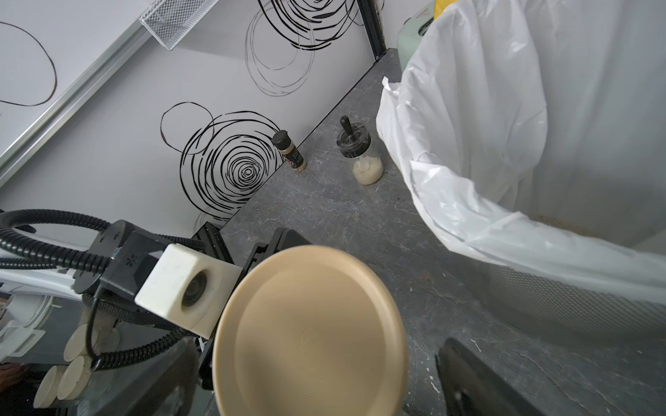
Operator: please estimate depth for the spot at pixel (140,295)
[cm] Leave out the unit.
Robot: 11.1
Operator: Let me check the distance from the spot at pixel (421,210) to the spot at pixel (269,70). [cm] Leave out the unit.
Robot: 62.9
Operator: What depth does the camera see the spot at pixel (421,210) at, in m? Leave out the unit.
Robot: 0.153
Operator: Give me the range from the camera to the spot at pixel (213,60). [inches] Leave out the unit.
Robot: 22.0
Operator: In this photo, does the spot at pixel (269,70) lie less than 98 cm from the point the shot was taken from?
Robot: yes
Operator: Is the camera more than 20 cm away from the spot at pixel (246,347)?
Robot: no
